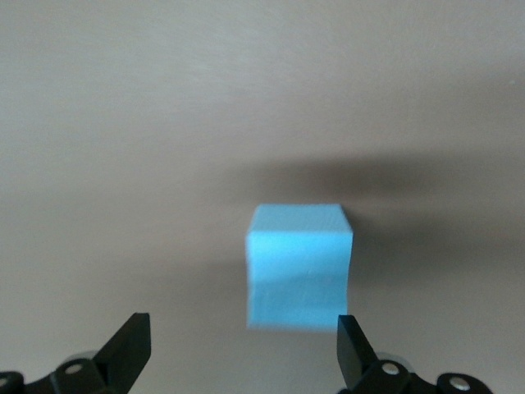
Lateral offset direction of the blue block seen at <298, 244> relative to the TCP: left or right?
right

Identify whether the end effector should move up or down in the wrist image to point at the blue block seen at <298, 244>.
up

